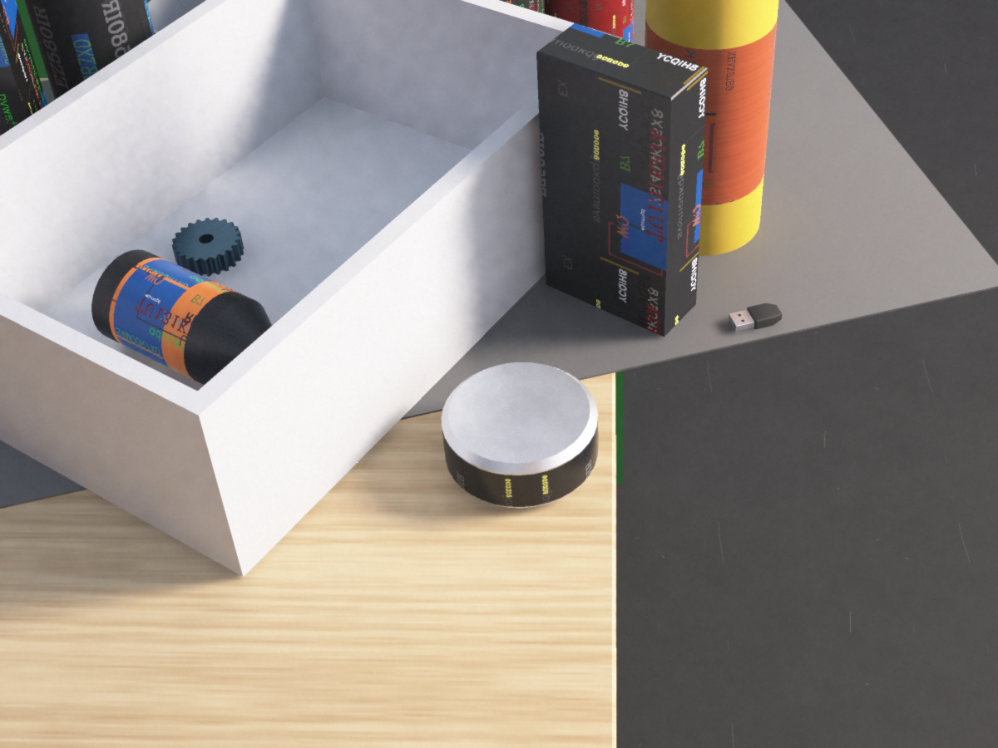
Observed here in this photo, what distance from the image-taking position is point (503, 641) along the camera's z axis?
2.425 feet

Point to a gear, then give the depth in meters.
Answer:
(208, 246), 0.952 meters

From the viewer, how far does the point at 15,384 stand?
796mm

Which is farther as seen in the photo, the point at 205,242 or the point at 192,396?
the point at 205,242

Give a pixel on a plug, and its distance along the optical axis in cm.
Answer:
[755,317], 88.8 cm

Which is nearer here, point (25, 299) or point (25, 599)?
point (25, 599)

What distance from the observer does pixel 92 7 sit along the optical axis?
945mm

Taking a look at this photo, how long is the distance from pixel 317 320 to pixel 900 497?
1277 millimetres

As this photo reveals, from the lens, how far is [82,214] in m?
0.933

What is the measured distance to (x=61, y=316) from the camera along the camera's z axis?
931 millimetres

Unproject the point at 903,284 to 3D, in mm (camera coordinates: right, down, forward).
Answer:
(248, -55, 914)

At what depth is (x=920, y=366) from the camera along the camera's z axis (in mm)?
2029

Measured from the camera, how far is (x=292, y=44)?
3.419 feet

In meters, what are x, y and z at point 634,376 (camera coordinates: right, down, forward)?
(0.186, 0.003, 2.045)

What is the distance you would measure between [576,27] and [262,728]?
0.413 m

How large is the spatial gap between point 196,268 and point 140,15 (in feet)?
0.579

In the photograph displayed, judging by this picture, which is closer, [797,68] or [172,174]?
[172,174]

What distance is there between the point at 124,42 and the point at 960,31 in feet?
6.579

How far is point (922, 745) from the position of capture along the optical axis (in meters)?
1.608
